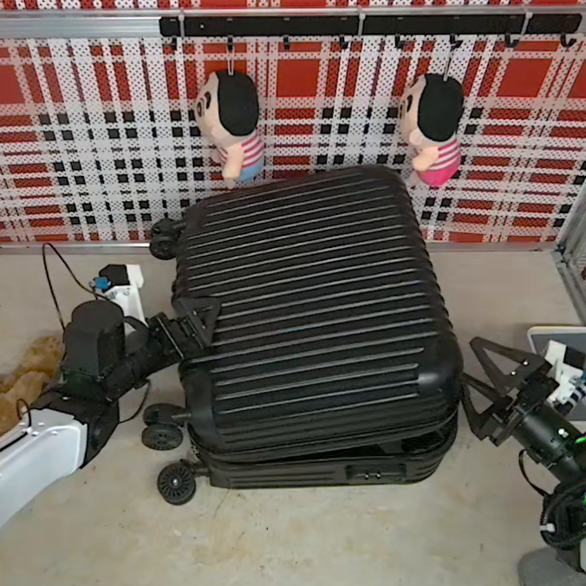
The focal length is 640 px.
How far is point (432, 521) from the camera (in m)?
0.90
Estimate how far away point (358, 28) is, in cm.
90.6
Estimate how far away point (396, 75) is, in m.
1.01
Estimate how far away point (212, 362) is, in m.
0.80
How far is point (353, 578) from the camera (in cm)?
85.0
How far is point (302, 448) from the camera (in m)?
0.79
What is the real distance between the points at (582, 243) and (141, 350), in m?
0.92
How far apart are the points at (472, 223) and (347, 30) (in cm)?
52.1
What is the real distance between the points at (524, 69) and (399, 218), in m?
0.35
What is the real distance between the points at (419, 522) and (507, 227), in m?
0.65
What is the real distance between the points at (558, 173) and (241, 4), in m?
0.66
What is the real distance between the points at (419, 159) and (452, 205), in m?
0.27
